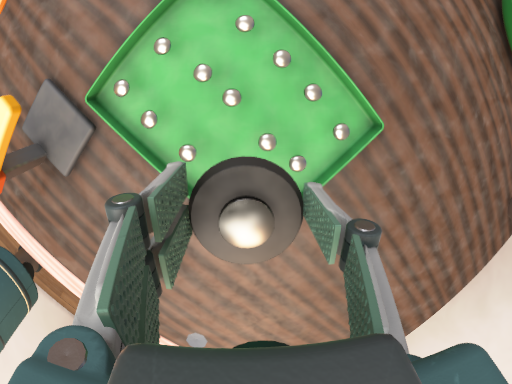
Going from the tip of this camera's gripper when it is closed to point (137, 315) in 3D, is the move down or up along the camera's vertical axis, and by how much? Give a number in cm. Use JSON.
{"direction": "down", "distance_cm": 3.1}

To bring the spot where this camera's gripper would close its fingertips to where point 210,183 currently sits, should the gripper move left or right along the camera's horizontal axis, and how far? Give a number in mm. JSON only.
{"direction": "left", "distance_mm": 25}

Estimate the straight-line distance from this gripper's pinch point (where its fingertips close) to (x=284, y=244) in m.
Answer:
0.046

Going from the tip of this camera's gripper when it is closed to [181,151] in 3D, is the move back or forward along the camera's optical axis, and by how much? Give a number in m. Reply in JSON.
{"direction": "forward", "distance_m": 0.169}

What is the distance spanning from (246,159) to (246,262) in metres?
0.083

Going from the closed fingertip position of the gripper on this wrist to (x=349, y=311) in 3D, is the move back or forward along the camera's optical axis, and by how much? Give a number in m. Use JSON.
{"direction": "back", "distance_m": 0.077}

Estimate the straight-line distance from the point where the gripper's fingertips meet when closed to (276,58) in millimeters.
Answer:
230

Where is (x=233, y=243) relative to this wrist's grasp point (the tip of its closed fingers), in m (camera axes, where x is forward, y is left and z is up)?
(0.010, 0.010, -0.025)

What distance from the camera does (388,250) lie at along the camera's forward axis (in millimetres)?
488

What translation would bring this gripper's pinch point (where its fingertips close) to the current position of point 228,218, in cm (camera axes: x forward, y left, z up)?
(0.1, 1.2, -0.5)

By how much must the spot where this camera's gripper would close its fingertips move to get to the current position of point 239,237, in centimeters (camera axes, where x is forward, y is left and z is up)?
(0.5, 0.5, -1.9)

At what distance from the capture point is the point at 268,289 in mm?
505

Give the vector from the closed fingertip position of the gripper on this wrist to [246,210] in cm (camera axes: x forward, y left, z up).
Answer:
(-0.1, 0.0, 0.0)

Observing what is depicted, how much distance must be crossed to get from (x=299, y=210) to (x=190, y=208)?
80mm

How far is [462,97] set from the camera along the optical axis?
372 mm

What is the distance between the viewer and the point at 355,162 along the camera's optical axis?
1.356ft

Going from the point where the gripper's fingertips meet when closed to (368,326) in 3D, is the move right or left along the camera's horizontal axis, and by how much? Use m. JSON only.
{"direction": "right", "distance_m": 0.044}

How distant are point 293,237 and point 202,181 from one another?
81mm

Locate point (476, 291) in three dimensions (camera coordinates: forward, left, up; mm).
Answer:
(1218, -1528, -690)

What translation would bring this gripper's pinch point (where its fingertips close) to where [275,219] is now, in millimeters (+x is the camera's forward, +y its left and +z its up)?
(12, -21, -7)
